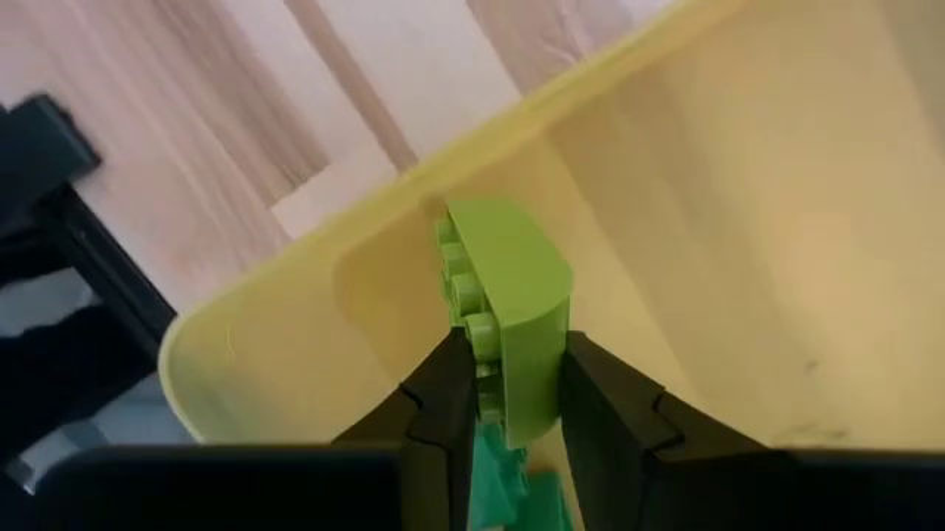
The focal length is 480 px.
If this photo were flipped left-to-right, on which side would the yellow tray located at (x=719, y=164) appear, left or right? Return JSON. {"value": "left"}
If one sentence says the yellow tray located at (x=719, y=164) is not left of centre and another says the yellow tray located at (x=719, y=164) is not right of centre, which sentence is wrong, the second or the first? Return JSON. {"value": "the second"}
